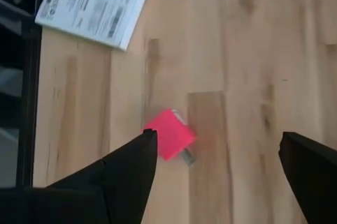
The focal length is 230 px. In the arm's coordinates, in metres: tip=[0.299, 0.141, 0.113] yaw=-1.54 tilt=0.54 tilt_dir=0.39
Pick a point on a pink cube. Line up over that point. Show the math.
Pink cube: pixel (169, 135)
Spot straight below the gripper: (234, 134)
Error right in the picture: about -0.057 m
Error up in the picture: about 0.000 m
Picture right, in the arm's axes = (cos(yaw), sin(yaw)) = (cos(-1.54), sin(-1.54)) = (0.031, -1.000)
Picture up, in the arm's axes = (-sin(yaw), cos(yaw)) = (1.000, 0.031)
Move = error right * picture right + error up * picture up = -0.057 * (0.031, -1.000) + 0.000 * (1.000, 0.031) = (-0.002, 0.057) m
Target = tip + move = (0.299, 0.141) + (-0.002, 0.057) = (0.297, 0.198) m
Distance to move = sqrt((-0.002)^2 + 0.057^2) = 0.057 m
Lined up before the move (within 0.02 m)? 0.057 >= 0.02, so no
